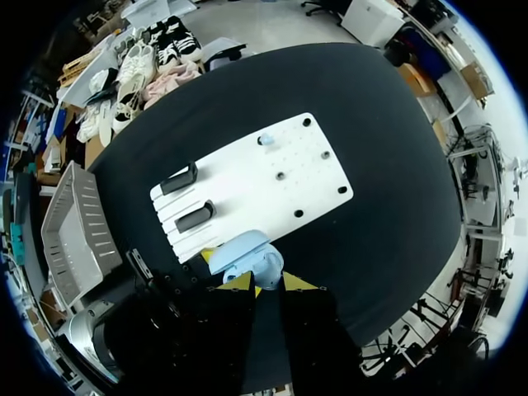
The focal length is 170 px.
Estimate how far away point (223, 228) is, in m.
0.247
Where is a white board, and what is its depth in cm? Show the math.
Pixel: (237, 179)
Edge pixels: (227, 146), (272, 240)
Span in the image = √((272 − 227)² + (240 − 146)²) = 104 px
Actual span ≈ 15.7 cm
Depth = focal length × actual span / span in the image = 170 × 15.7 / 104 = 25.7 cm
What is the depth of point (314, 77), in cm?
26.3
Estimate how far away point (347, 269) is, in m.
0.267
